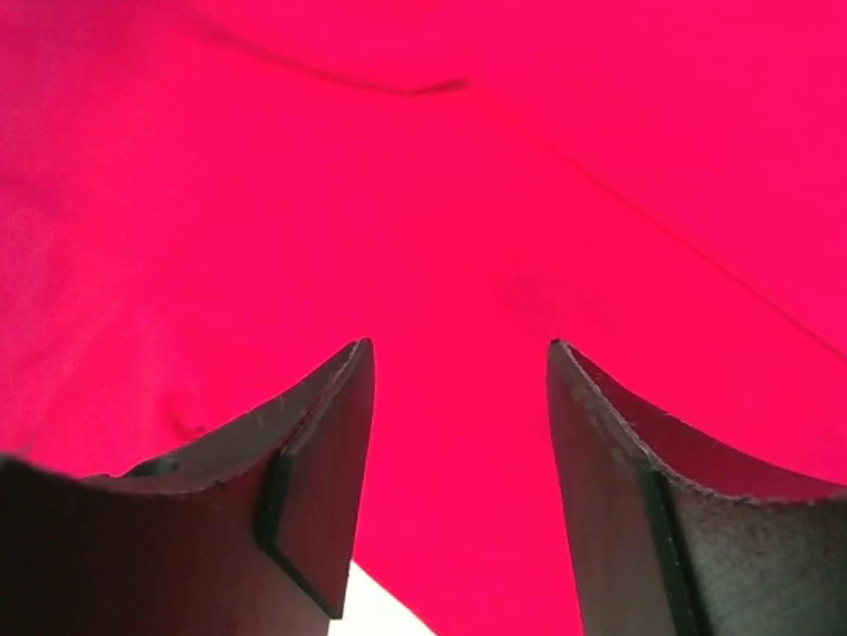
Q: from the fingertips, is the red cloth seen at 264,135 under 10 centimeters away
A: no
